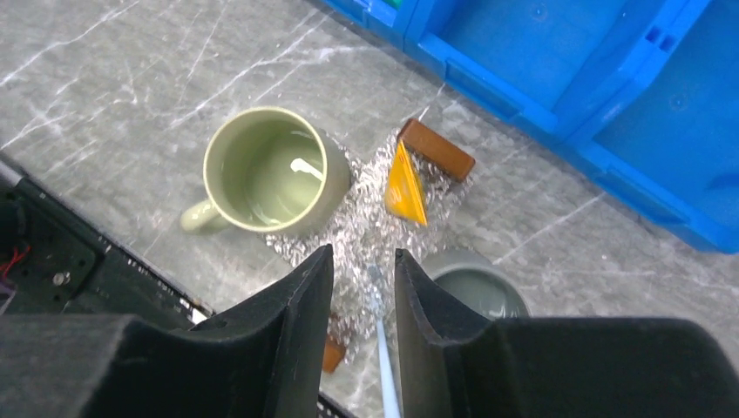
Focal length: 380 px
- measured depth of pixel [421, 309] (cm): 8.4
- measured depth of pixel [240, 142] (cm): 30.0
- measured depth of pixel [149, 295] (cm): 36.0
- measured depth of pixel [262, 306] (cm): 8.6
